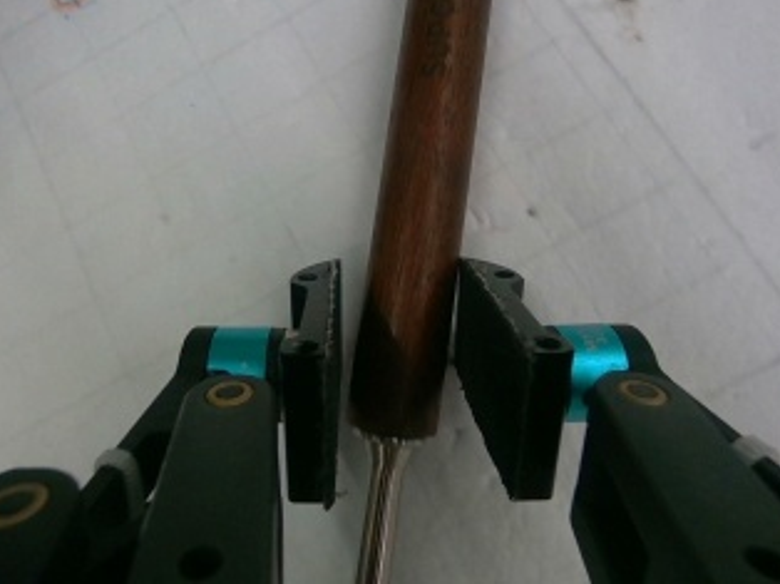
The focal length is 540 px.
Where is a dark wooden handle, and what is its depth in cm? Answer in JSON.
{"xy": [406, 321], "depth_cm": 9.0}
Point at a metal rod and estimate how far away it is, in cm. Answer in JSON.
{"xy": [391, 451], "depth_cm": 9.9}
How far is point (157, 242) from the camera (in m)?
0.13
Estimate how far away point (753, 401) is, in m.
0.10
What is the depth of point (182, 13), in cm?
13.5
